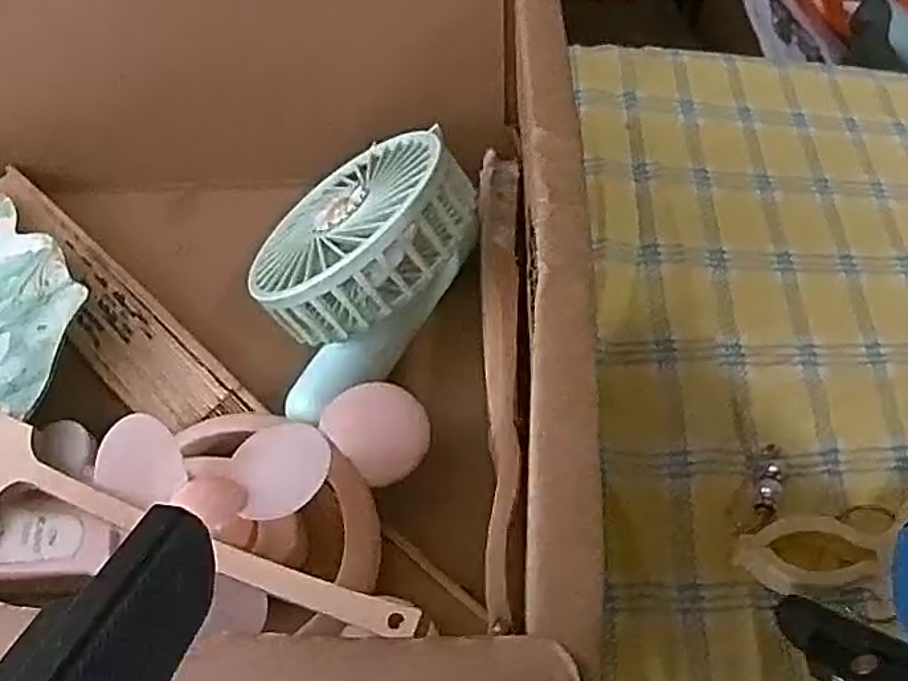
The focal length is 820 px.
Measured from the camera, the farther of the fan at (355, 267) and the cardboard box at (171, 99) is the cardboard box.
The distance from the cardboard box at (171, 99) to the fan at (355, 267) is 13.0 centimetres.
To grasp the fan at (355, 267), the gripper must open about 7.6 centimetres.
